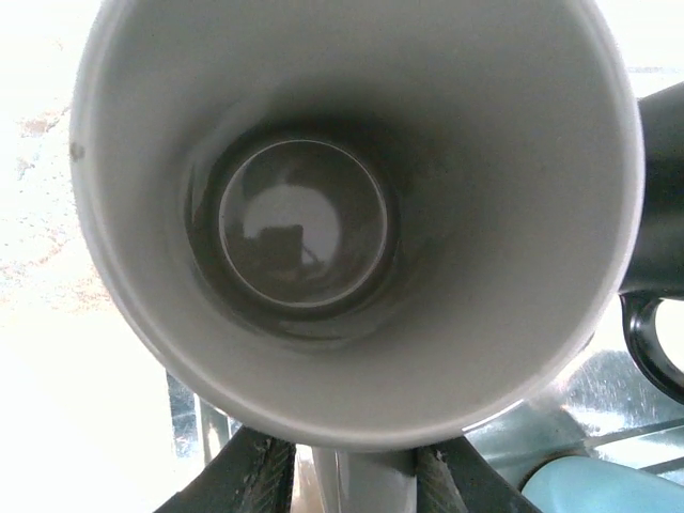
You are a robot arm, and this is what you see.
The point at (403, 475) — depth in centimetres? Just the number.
8.2
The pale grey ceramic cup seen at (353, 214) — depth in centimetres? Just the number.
15.9
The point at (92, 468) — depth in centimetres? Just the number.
15.3
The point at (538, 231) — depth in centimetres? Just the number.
8.1
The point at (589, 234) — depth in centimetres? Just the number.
6.8
